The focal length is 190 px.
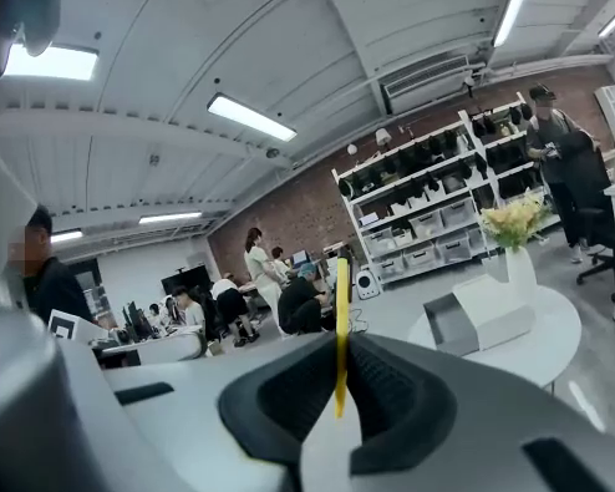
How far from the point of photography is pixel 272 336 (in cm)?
274.1

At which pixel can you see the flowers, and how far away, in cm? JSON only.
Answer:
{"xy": [512, 223], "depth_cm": 27.0}

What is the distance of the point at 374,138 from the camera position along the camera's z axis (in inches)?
110.85

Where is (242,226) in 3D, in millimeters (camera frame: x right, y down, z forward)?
(-1669, -496, 4732)

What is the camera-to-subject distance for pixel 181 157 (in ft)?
7.66

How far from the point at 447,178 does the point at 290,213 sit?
9.729 feet

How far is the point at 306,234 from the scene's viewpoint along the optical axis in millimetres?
3835

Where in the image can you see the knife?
(341,325)

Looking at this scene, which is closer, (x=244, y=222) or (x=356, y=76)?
(x=356, y=76)

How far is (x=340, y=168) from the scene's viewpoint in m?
3.23

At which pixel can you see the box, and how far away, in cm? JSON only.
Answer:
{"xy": [477, 314], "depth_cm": 33.5}

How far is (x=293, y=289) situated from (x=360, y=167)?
185.8 cm

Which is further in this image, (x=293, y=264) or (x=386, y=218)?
(x=293, y=264)

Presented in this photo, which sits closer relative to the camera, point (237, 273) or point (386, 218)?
point (386, 218)

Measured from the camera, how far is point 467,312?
1.207 ft

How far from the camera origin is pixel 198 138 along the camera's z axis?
203.4cm

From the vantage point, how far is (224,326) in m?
2.51

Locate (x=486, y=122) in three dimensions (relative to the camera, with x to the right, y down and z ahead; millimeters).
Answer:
(2187, -1592, 1410)

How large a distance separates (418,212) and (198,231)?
5109 millimetres

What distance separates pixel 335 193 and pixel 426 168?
1.72m
